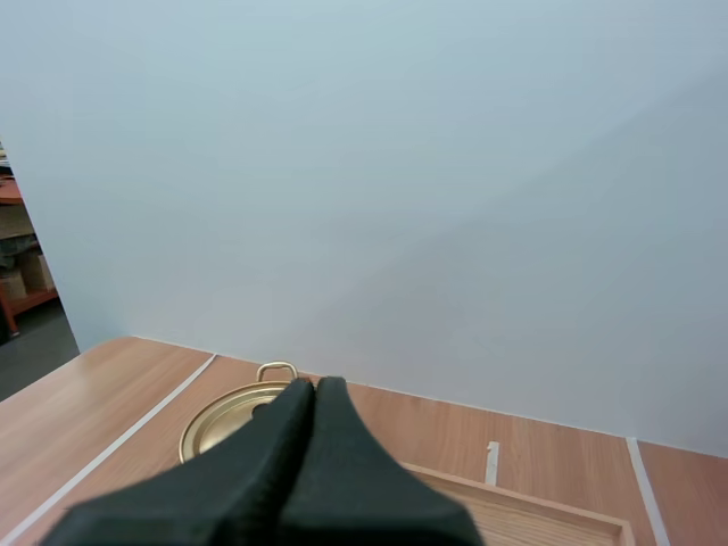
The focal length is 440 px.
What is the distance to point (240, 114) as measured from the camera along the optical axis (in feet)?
1.778

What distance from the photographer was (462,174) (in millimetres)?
489

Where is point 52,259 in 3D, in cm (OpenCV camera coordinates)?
(-55.6, -2.9, 77.5)

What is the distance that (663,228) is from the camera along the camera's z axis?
1.465 feet

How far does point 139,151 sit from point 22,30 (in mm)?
211

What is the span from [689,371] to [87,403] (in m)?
0.777

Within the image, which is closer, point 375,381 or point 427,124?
point 427,124

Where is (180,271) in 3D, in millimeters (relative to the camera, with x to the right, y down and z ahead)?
(-291, -8, 687)

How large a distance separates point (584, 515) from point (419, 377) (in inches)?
10.08

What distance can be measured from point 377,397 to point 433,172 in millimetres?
325

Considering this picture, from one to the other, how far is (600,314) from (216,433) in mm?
444

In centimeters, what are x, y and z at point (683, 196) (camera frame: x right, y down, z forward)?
(30.9, -7.9, 42.9)

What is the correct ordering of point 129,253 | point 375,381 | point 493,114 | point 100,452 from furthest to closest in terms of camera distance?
point 129,253
point 375,381
point 100,452
point 493,114

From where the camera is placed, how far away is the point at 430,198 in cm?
51.2

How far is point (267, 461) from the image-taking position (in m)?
0.070

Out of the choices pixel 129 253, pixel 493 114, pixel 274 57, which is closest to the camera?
pixel 493 114

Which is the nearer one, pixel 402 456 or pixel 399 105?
pixel 399 105

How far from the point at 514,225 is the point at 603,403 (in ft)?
0.839

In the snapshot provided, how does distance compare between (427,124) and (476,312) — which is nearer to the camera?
(427,124)

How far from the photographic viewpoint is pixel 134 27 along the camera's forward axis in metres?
0.537

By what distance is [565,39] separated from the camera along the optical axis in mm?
410

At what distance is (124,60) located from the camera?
1.840ft

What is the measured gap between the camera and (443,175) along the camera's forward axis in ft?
1.626
